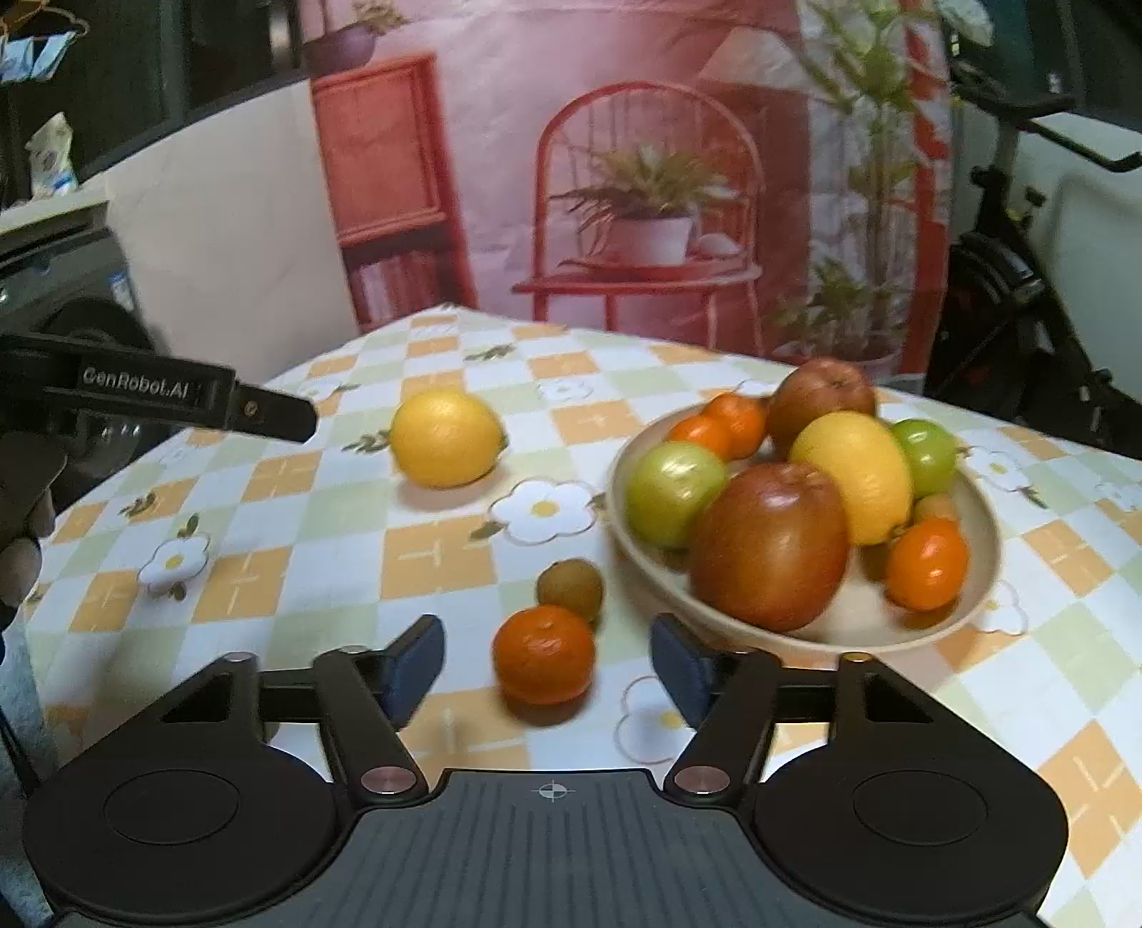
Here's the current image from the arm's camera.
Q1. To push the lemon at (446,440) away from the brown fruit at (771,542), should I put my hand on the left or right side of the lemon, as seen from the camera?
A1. right

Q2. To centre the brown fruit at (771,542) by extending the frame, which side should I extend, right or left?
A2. right

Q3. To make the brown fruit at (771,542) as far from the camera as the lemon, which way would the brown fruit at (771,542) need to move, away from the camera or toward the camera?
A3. away from the camera

